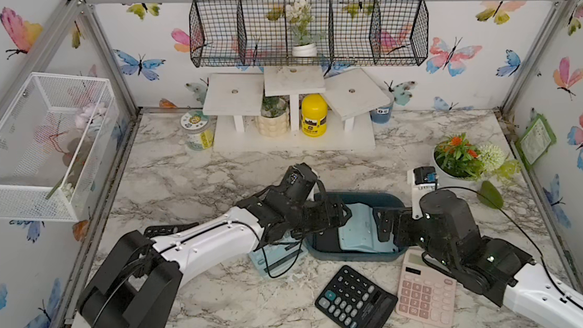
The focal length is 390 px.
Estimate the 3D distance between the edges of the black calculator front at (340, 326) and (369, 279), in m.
0.116
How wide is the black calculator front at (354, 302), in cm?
14.2
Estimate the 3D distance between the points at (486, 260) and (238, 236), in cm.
35.7
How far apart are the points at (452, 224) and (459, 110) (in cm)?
75.5
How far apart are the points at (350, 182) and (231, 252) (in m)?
0.545
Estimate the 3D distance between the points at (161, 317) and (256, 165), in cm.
65.6
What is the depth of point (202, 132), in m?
1.090
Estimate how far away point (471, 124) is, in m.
1.205
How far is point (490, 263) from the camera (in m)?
0.555
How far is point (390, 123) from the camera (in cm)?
120.3
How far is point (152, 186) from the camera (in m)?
1.062
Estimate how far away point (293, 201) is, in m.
0.697
